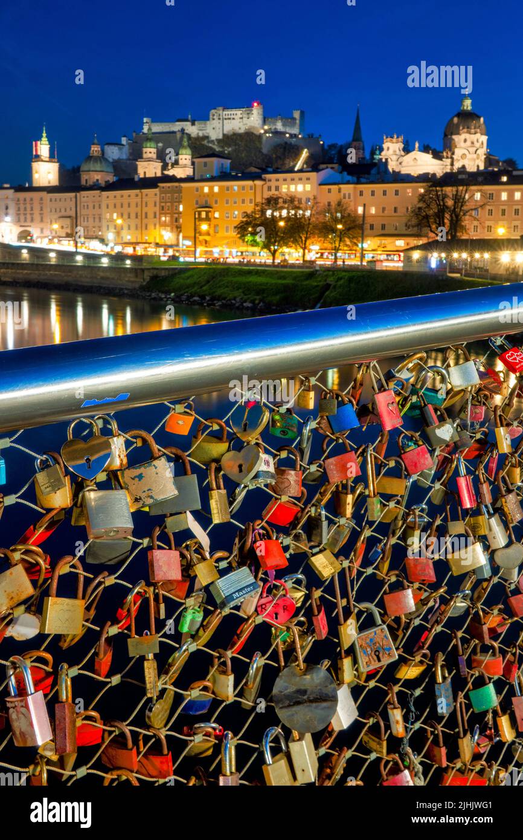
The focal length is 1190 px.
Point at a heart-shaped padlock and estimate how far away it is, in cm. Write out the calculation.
Position in the image: (86, 452)
Endpoints: (81, 417), (90, 478)
Size in the image = √((90 − 81)² + (478 − 417)²) = 62 px
True size ≈ 6.0 cm
Distance from the camera = focal length × true size / size in the image = 1190 × 6.0 / 62 = 115.2 cm
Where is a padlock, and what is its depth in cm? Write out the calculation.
Position in the image: (64, 715)
Endpoints: (64, 662), (64, 754)
Size in the image = 754 − 662 = 92 px
True size ≈ 9.2 cm
Distance from the camera = focal length × true size / size in the image = 1190 × 9.2 / 92 = 119.0 cm
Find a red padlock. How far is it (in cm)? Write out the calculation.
Position in the image: (163, 559)
Endpoints: (158, 525), (166, 579)
Size in the image = √((166 − 158)² + (579 − 525)²) = 55 px
True size ≈ 5.5 cm
Distance from the camera = focal length × true size / size in the image = 1190 × 5.5 / 55 = 119.0 cm
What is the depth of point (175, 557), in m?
1.189
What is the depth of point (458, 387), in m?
1.227
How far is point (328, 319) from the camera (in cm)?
118.9
